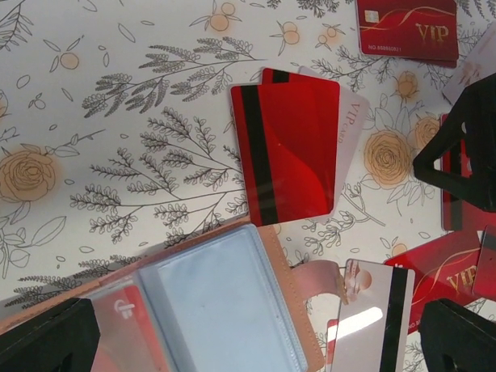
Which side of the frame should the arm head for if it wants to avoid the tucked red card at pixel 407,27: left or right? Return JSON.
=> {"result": "left"}
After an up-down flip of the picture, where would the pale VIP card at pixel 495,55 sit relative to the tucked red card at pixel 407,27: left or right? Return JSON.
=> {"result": "right"}
